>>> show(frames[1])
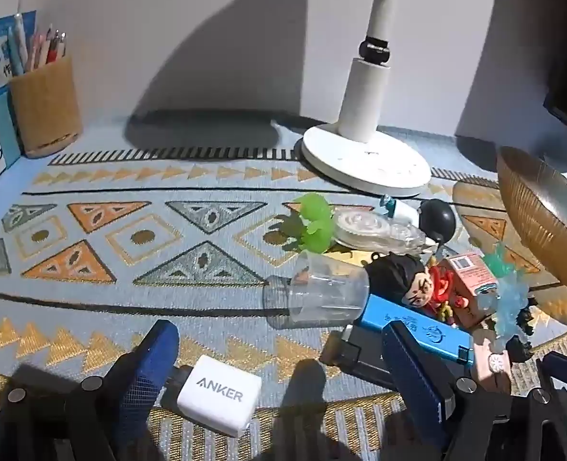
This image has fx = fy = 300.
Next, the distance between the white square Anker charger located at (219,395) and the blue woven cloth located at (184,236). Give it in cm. The distance is about 13.0 centimetres.
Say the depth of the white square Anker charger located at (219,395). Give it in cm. Close to 10.0 centimetres.
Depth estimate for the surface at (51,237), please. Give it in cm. Somewhere near 18.3 centimetres.
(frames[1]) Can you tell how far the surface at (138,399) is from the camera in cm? Maybe 7.0 centimetres.
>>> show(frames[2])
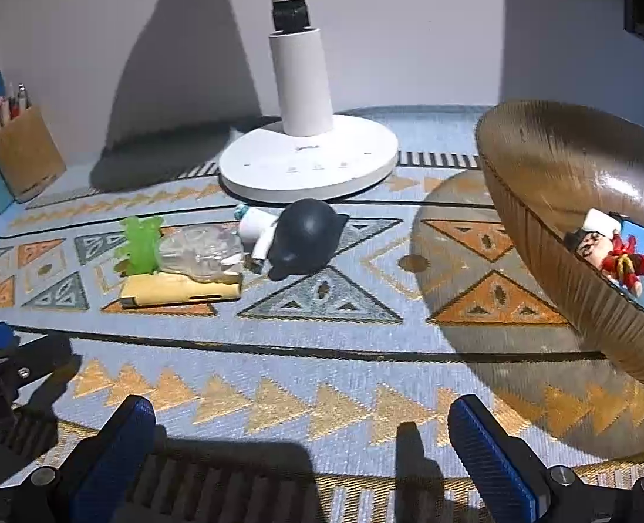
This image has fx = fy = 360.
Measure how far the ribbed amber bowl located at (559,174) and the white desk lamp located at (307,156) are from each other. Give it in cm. I'd say 20.6 centimetres.
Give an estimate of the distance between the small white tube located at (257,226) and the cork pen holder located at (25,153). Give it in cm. They're about 41.4 centimetres apart.
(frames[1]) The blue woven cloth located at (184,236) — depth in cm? About 20.5 centimetres.
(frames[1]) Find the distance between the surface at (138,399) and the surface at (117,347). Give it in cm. Roughly 7.8 centimetres.
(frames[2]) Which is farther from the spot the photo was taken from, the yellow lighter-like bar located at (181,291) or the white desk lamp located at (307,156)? The white desk lamp lies farther out.
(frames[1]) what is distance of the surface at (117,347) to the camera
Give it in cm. I'd say 13.2 centimetres.
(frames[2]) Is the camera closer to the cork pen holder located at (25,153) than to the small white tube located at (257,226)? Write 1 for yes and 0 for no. 0
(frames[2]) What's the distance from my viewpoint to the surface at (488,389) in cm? 14.1 centimetres from the camera.
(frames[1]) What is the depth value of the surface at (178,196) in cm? Around 24.1 centimetres.
